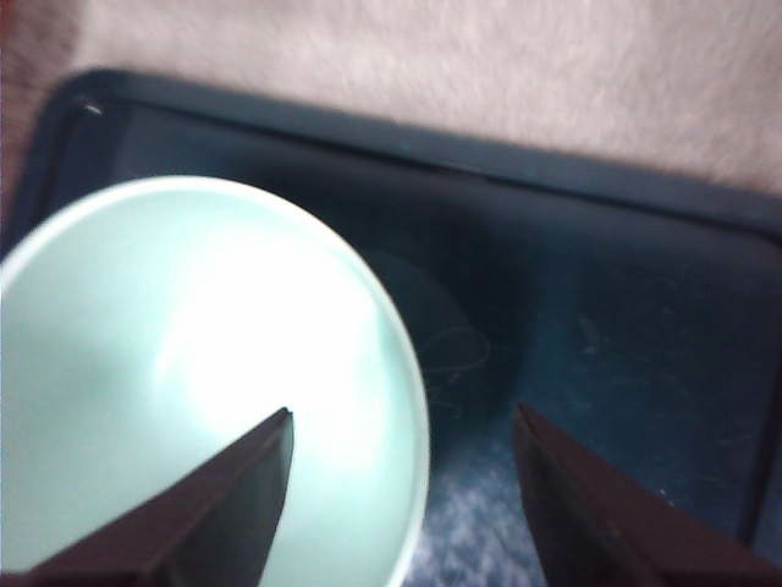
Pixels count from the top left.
> Work out how the tool tip must move in its own frame to touch the dark tray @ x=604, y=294. (in inches) No need to be exact.
right by 2 / up by 1 / forward by 2
